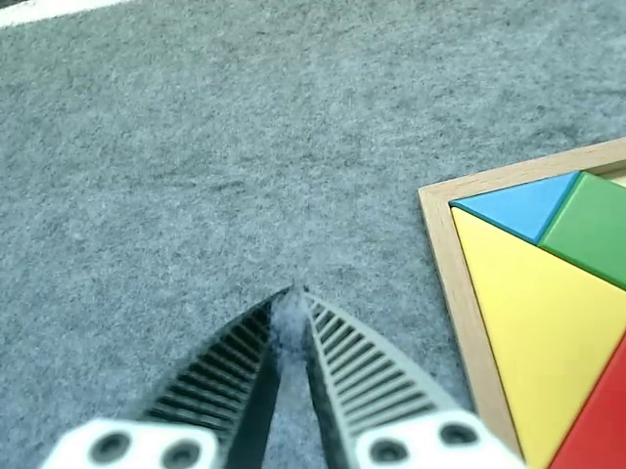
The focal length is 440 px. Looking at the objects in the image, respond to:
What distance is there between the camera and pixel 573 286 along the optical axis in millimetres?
152

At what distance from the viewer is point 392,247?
7.13 inches

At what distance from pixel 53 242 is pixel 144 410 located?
0.613 feet

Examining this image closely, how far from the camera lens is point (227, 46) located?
257 mm

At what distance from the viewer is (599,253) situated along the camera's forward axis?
15.3 cm

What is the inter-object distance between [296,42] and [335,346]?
0.628ft

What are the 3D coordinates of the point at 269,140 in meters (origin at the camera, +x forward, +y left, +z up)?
(0.221, 0.021, 0.047)

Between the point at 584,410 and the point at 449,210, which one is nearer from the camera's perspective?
the point at 584,410

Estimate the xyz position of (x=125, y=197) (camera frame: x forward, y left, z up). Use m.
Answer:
(0.234, 0.098, 0.019)

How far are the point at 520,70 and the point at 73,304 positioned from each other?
235mm

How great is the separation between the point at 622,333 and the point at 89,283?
0.728 feet

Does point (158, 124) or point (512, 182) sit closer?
point (512, 182)

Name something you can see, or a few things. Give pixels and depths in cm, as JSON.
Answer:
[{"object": "tray", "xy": [440, 245], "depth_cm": 17.0}]

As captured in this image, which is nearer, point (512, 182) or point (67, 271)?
point (512, 182)

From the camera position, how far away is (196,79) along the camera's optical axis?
253 millimetres

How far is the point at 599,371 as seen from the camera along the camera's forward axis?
14.0 cm

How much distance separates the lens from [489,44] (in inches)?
8.17

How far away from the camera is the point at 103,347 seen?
200 millimetres
